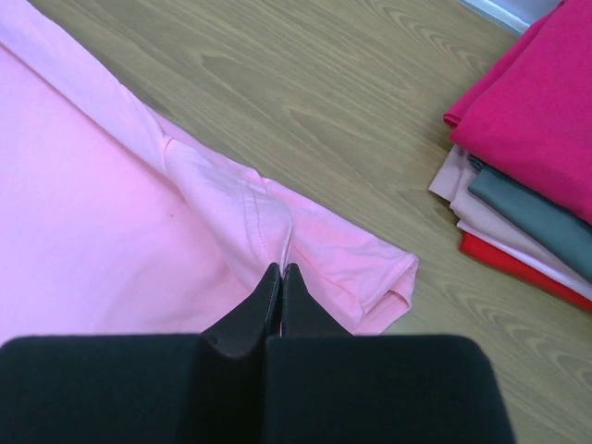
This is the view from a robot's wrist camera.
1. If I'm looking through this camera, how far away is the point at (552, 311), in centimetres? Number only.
33.6
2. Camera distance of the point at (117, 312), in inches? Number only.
11.9
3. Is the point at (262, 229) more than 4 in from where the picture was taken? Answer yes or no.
yes
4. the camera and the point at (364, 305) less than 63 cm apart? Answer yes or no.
yes
